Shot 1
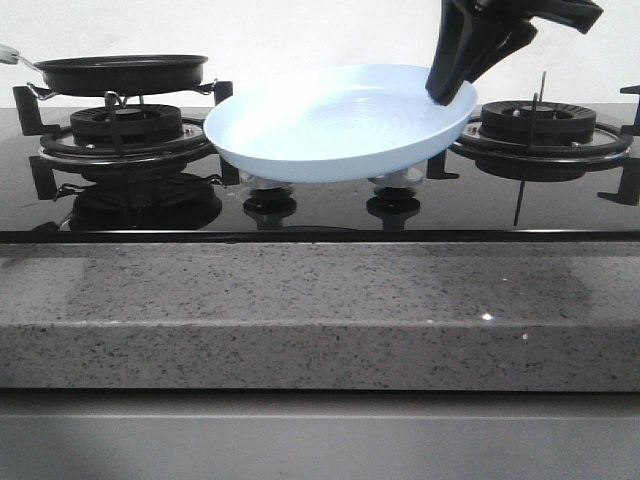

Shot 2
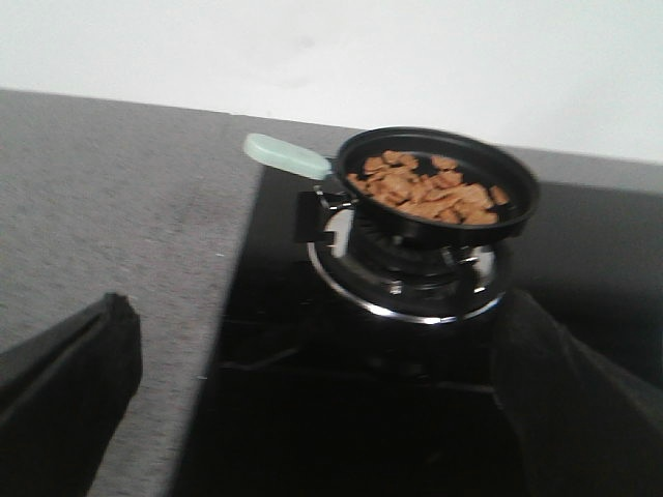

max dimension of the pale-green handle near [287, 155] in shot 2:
6 cm
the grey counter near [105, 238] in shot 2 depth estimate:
43 cm
